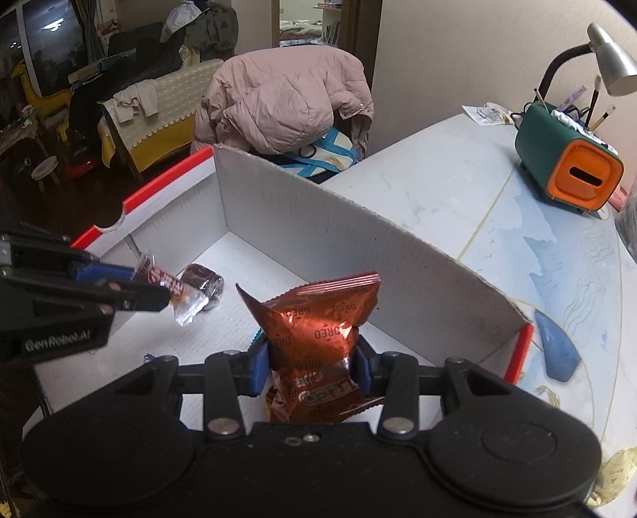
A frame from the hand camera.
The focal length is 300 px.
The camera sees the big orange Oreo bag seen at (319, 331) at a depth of twelve centimetres.
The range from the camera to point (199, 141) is eighty-eight centimetres.
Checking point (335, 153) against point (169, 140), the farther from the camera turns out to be point (169, 140).
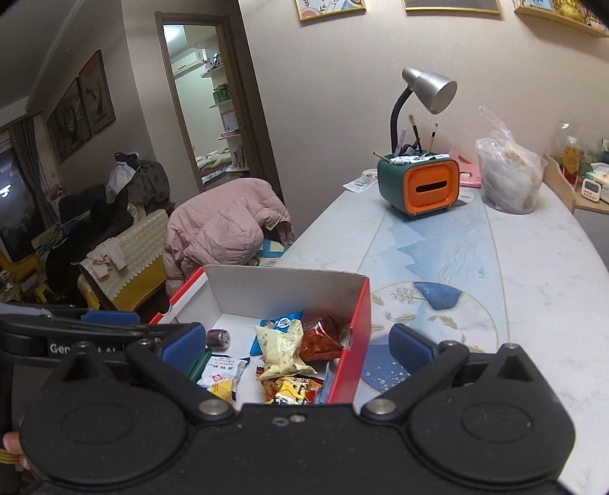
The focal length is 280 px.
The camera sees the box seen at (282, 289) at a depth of forty-three centimetres.
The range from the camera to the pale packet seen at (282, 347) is thirty-two centimetres.
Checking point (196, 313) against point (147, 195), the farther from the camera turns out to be point (147, 195).
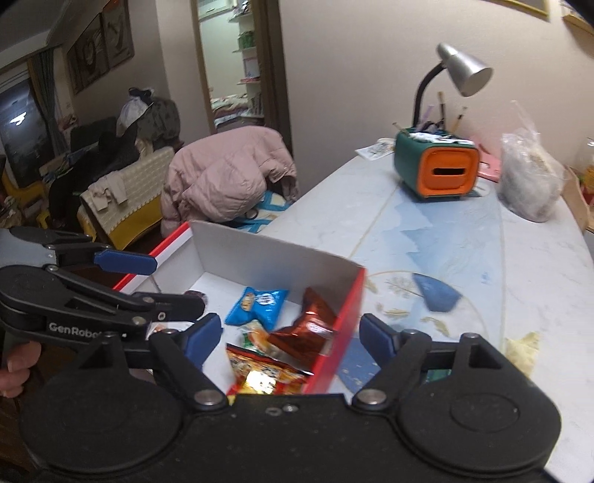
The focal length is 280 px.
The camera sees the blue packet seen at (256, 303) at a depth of thirty-six centimetres.
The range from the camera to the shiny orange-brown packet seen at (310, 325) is thirty centimetres.
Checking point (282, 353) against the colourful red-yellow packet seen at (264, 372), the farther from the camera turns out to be point (282, 353).
